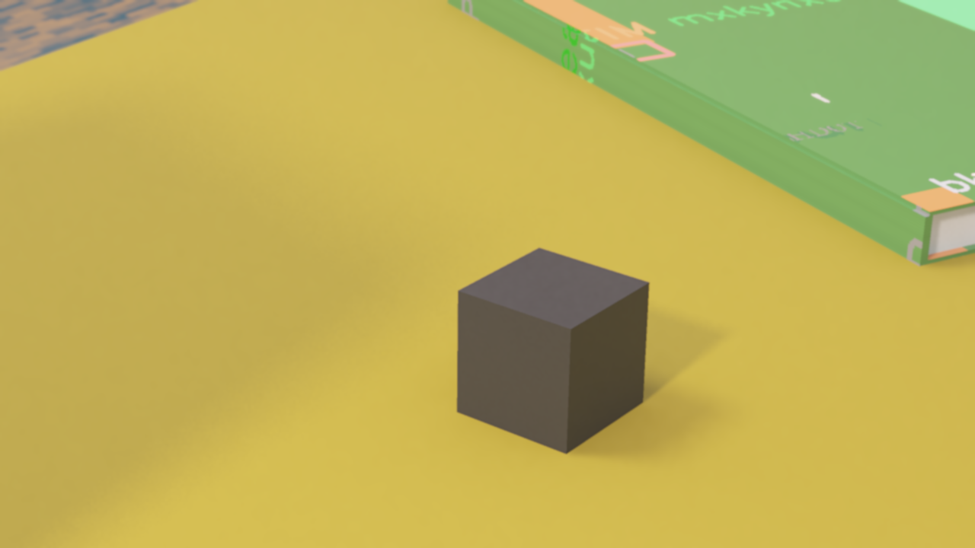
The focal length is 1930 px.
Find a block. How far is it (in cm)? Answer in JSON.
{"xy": [551, 348], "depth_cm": 31.4}
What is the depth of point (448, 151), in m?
0.446
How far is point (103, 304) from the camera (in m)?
0.369
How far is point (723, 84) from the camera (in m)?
0.456
